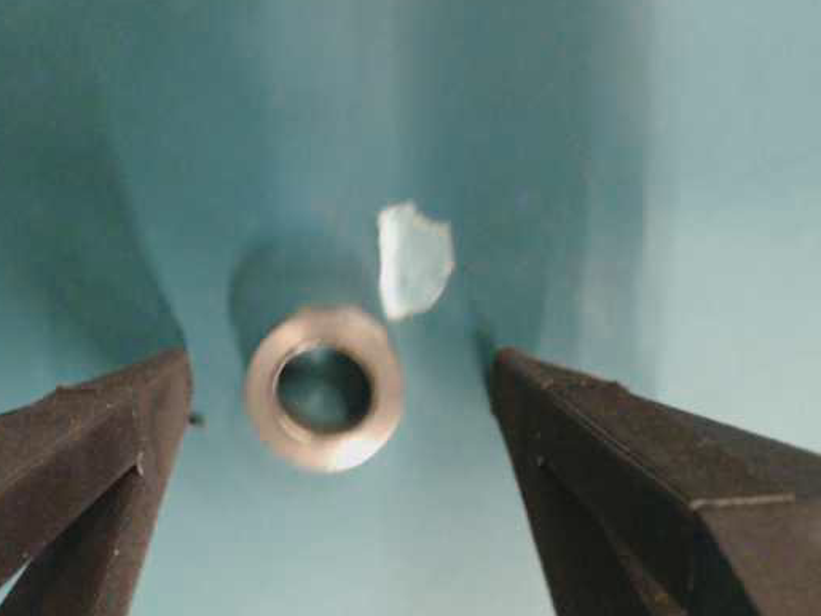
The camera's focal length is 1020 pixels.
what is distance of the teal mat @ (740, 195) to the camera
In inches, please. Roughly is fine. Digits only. 6
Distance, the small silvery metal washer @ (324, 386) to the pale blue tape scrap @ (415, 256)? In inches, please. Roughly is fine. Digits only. 1
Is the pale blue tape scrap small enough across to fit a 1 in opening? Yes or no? yes
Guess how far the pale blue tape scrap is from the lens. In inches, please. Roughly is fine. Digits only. 6
